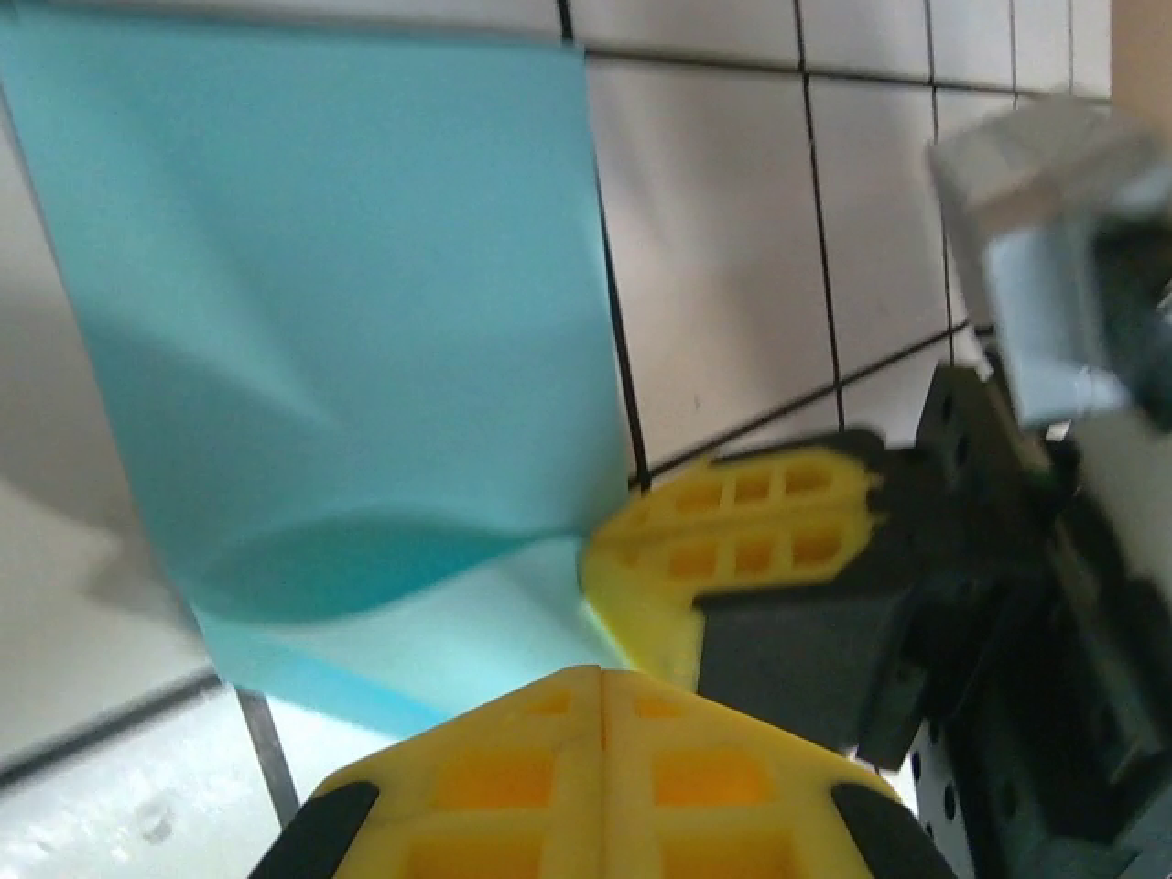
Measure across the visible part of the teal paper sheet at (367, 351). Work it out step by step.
Physical size ≈ 10.2 cm
Edge pixels: (97, 380), (609, 326)
Size in the image = √((609 - 97)² + (380 - 326)²) = 515 px
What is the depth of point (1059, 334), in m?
0.10
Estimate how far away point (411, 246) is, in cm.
13.6
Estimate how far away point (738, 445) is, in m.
0.21
